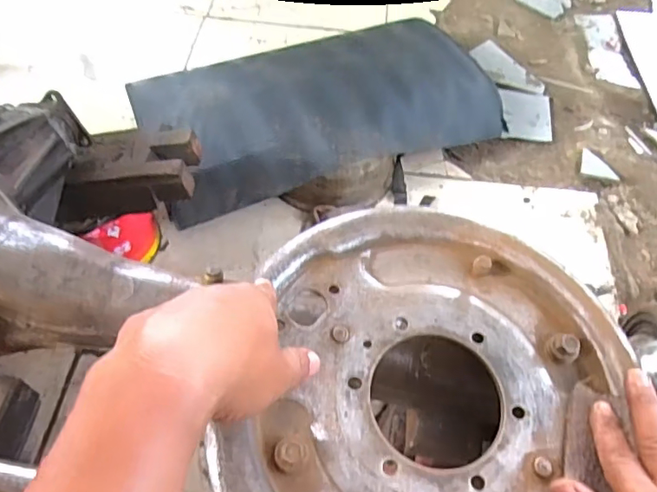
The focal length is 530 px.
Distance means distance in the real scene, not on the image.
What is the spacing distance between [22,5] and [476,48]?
98.9 cm

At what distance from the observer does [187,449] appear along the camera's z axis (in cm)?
20.6

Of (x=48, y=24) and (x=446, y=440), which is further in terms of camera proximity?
(x=48, y=24)

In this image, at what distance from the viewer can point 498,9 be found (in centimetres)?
124.2

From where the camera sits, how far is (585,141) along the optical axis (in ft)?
3.37

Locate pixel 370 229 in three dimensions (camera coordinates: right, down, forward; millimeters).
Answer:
(33, -13, 417)

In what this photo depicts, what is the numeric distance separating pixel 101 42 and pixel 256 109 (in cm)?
49.1

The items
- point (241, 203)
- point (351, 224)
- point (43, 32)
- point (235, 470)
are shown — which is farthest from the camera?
point (43, 32)

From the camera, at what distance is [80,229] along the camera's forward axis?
71.3 centimetres

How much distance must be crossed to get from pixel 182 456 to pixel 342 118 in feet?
2.31

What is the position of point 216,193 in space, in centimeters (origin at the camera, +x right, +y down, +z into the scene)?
(-16.7, -7.8, 79.4)

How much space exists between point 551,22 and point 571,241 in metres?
0.62

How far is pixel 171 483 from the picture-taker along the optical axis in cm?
20.1

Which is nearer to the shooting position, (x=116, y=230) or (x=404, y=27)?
(x=116, y=230)

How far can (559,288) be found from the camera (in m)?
0.41

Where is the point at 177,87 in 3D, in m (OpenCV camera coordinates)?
(-0.250, -0.262, 0.881)

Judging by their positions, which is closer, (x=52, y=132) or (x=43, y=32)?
(x=52, y=132)

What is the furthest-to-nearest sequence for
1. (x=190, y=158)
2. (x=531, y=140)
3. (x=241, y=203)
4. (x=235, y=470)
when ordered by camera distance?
(x=531, y=140) > (x=241, y=203) > (x=190, y=158) > (x=235, y=470)

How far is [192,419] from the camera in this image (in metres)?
0.21

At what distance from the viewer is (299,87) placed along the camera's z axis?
0.86 meters

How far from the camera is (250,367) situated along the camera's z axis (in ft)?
0.79

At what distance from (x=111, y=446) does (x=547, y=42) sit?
1276mm

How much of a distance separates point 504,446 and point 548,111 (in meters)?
0.86
